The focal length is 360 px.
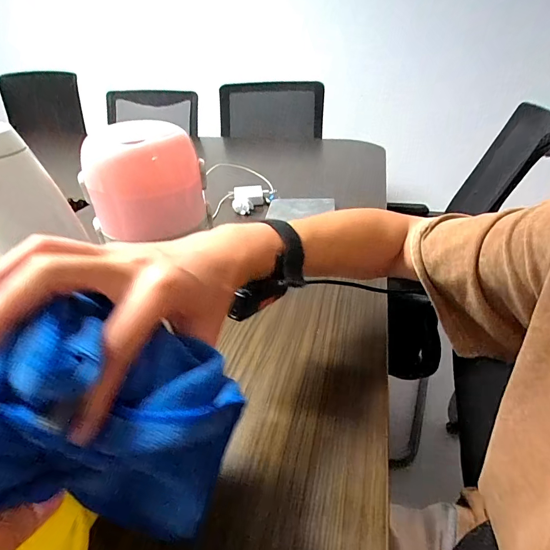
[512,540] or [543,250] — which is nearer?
[543,250]

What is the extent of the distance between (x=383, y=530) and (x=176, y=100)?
166.3 cm

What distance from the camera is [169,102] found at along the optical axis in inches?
61.88

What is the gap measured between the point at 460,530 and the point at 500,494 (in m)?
0.128

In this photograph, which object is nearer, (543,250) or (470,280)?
(543,250)

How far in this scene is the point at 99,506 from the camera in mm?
222

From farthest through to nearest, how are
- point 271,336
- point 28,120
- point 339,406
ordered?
point 28,120
point 271,336
point 339,406

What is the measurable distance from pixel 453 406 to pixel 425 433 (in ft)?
0.445

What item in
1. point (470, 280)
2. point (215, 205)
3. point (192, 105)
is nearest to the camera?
point (470, 280)

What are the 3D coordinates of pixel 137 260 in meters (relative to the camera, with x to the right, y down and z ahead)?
(-0.086, -0.009, 0.223)

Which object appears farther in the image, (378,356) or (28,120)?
(28,120)

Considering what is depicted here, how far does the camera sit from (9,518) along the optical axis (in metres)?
0.176

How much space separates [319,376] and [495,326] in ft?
0.609

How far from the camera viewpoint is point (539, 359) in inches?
10.42

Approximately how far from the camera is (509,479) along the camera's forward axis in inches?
12.41

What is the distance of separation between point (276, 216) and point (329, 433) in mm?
489

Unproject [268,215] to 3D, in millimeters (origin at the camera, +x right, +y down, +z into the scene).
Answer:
(-14, -129, 768)

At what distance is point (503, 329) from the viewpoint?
12.92 inches

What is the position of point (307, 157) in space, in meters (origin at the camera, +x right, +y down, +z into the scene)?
(0.123, -0.444, 1.351)

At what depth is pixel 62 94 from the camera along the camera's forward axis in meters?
1.619

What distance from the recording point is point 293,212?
0.753m

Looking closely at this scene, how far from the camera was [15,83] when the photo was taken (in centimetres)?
162.7

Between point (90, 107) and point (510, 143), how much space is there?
1.683 meters
